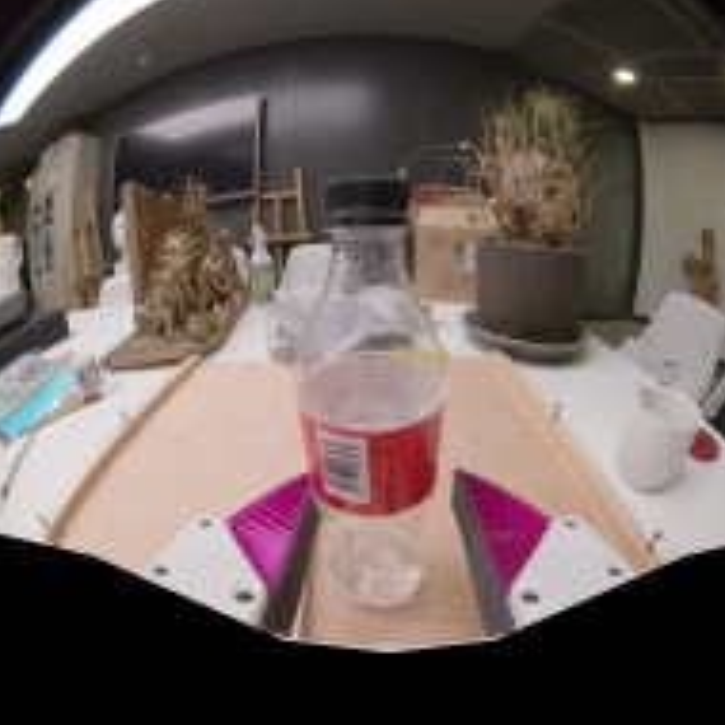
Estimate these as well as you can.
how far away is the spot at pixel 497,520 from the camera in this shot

10.5cm

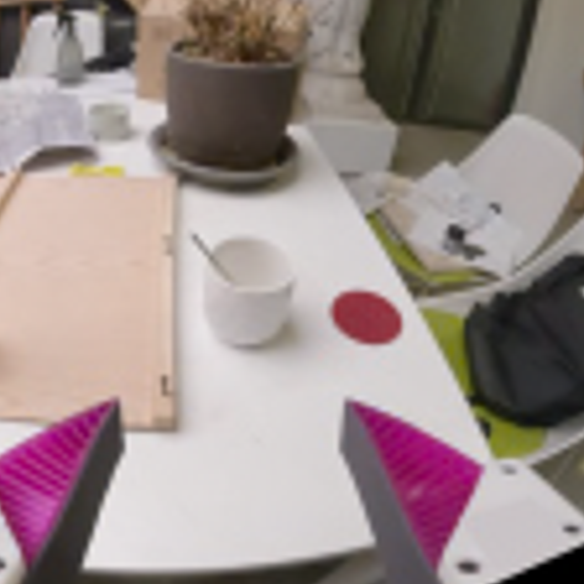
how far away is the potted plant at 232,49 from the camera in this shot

63.3cm

